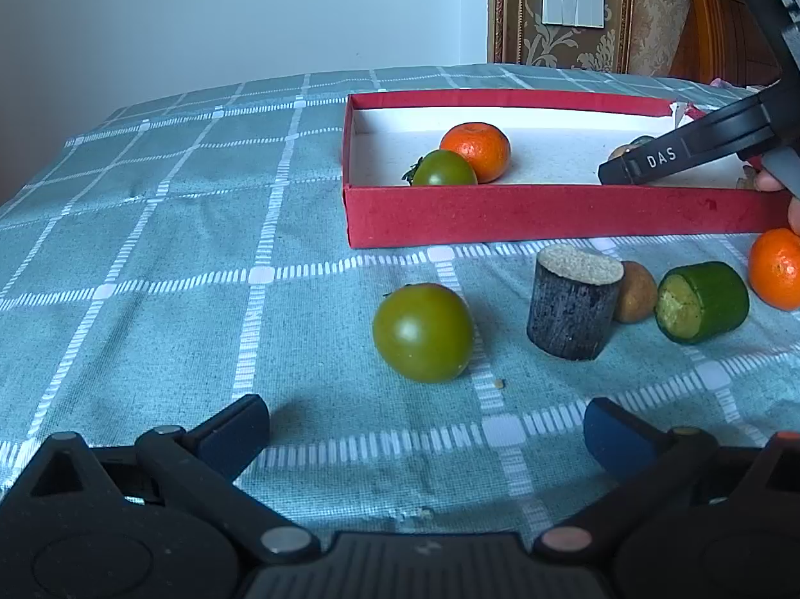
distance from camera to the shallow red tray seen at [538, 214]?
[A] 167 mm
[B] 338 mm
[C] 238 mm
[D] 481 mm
C
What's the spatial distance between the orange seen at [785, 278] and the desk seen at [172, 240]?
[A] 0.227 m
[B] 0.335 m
B
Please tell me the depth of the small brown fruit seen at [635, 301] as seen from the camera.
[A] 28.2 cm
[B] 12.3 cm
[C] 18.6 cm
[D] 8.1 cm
C
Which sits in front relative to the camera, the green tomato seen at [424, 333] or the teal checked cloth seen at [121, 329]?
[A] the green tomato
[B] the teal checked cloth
A
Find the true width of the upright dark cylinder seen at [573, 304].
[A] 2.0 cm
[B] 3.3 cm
B
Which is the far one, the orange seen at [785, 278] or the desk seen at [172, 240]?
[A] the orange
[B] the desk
B
